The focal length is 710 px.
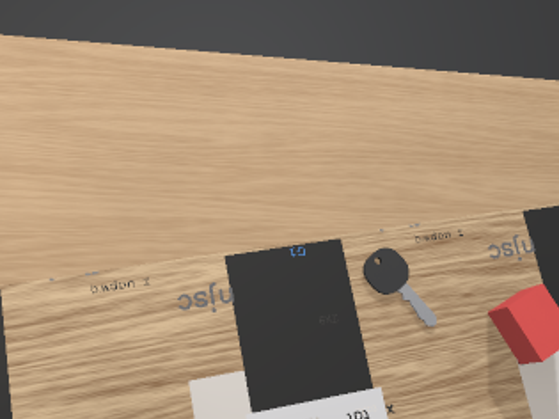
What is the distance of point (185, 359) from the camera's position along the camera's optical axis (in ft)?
1.182

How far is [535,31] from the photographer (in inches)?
58.75

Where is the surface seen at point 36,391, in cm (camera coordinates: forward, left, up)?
(34.3, 11.7, -8.8)

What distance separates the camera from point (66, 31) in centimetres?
129.2

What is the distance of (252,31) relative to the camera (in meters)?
1.365

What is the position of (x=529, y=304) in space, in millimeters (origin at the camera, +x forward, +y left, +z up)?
(379, -133, -50)

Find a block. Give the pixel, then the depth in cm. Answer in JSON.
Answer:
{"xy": [533, 325], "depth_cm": 37.6}

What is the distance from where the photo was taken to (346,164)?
40.7cm

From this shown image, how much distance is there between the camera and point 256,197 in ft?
1.283

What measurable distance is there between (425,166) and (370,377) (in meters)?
0.127

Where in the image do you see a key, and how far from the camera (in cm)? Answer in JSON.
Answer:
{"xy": [394, 281], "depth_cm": 39.0}

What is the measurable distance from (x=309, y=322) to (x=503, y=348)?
0.362 ft

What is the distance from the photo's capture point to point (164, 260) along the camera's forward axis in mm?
372

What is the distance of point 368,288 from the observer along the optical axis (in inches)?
15.31
